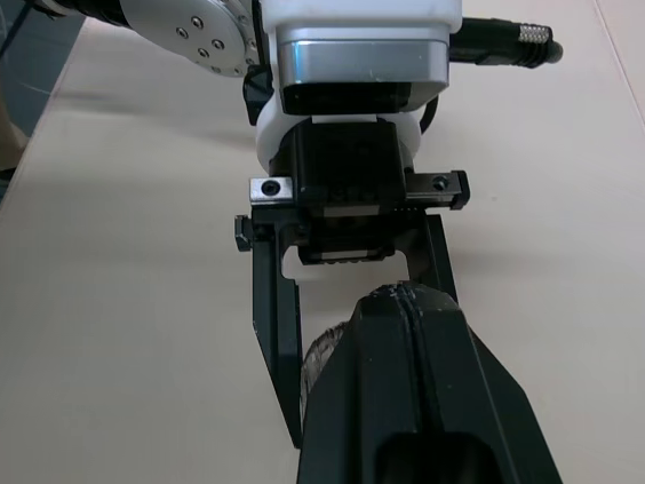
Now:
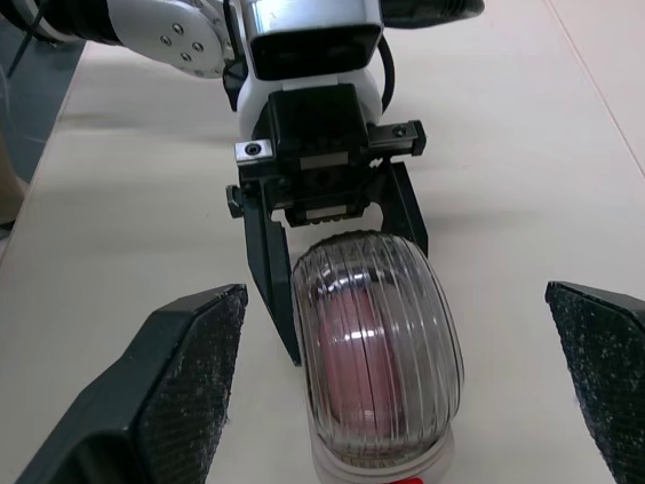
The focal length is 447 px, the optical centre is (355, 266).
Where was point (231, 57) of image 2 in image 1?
[255, 61]
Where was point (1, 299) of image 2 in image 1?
out of view
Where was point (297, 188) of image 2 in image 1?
[317, 230]
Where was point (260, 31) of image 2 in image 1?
[297, 78]
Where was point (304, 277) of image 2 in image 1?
[319, 363]
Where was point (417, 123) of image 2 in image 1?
[462, 173]
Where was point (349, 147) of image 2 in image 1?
[382, 200]
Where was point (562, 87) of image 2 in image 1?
[605, 115]
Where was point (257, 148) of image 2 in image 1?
[276, 186]
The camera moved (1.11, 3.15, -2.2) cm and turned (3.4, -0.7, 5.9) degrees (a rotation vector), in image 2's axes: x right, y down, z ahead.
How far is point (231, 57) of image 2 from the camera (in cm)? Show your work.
Same point in image 1: (255, 61)
Lens distortion: small
Without the rotation = (255, 61) rotated by (-3.4, 0.7, -5.9) degrees = (244, 103)
Parallax in y = 103 - 57 = 46 px
Pixels from centre = 103 - 266 = -163 px
Depth = (focal length · move down - pixels from centre · move ahead) / parallax = (447 · 3.15 - (-163) · (-2.2)) / 46 = (1408.05 - 358.6) / 46 = 1049.45 / 46 = 22.8 cm
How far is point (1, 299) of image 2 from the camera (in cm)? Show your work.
Same point in image 1: out of view, so can't triangulate
Estimated depth ≈ 23.2 cm
